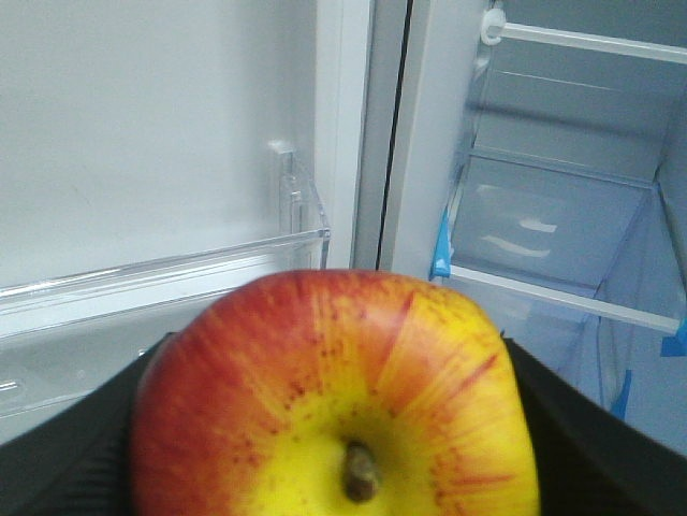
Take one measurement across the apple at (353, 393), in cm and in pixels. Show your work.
Actual span ≈ 6.2 cm
Endpoints: (137, 393), (519, 393)
Span in pixels = 519 - 137 = 382 px
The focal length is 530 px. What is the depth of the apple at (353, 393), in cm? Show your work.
Distance from the camera = focal length * actual span / span in pixels = 530 * 6.2 / 382 = 8.6 cm
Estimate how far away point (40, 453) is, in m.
0.069
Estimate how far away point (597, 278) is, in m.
1.029
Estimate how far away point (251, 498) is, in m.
0.075
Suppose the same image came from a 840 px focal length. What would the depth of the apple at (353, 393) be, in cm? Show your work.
Distance from the camera = focal length * actual span / span in pixels = 840 * 6.2 / 382 = 13.6 cm
